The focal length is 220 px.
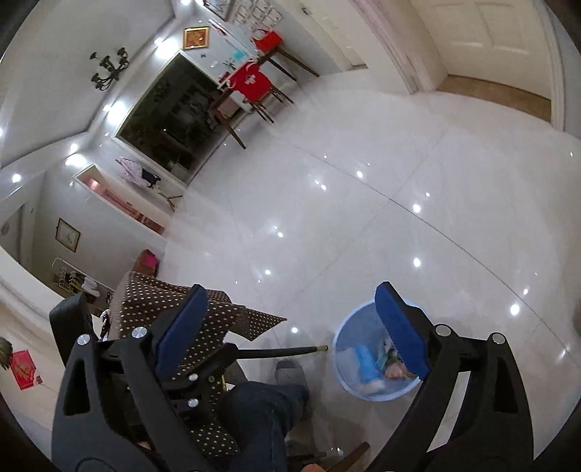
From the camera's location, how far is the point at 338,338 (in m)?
0.498

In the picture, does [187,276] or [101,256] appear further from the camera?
[101,256]

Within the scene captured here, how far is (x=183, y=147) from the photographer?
4465mm

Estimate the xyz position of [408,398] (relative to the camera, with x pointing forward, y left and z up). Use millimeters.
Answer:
(467, -366, -540)

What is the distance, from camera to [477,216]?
0.605 m

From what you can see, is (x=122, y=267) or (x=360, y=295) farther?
(x=122, y=267)

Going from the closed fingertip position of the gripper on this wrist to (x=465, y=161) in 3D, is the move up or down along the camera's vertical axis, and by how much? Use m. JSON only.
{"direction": "up", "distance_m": 0.314}

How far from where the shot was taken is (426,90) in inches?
42.58

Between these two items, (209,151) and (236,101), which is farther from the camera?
(209,151)

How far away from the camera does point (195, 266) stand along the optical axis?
6.546 ft

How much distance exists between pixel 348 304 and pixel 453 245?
45.9 cm

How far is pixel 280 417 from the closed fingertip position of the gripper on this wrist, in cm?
38.9

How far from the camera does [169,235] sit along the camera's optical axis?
11.364 feet

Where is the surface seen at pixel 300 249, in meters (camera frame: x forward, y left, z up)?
(1.165, -0.049, -0.125)

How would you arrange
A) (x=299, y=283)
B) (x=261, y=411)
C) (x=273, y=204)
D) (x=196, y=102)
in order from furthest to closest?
(x=196, y=102) > (x=273, y=204) > (x=299, y=283) > (x=261, y=411)

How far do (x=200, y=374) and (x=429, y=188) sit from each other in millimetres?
979

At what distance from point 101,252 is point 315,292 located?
12.103 feet

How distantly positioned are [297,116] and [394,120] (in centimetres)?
132.2

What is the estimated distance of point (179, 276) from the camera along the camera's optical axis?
7.185 feet

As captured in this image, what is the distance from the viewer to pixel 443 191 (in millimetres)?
756

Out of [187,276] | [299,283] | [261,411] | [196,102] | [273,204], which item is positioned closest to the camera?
[261,411]

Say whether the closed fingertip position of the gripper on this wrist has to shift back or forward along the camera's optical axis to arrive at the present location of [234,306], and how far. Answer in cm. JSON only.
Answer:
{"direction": "forward", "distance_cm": 25.0}

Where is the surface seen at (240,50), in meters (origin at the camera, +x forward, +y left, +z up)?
(3.361, 0.987, 3.469)

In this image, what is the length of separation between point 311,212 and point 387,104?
952 mm

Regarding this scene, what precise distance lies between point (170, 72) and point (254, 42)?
8.259 feet

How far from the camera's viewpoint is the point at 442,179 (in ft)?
2.552

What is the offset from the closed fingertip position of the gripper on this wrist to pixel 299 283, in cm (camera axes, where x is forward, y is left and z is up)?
(91.8, -4.0, -23.9)
